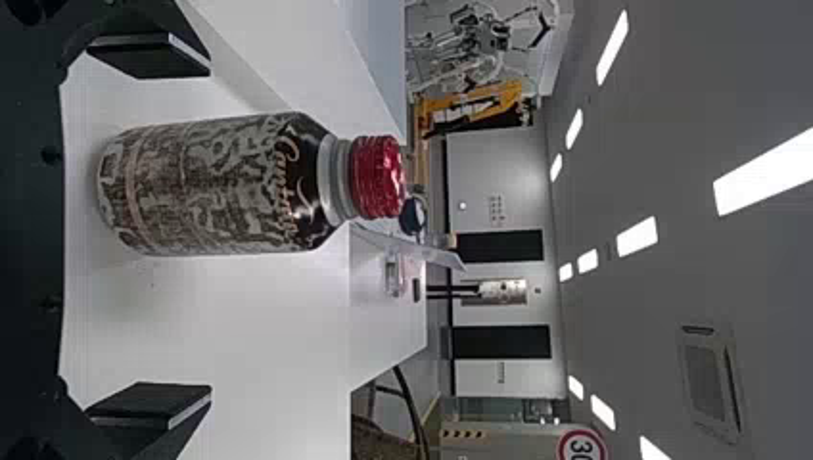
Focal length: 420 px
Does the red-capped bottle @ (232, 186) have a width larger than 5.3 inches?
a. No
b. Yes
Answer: a. No
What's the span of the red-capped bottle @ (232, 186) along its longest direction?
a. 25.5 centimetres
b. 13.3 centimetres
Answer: b. 13.3 centimetres
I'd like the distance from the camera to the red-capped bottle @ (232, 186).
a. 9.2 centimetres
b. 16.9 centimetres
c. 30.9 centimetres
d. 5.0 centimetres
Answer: b. 16.9 centimetres
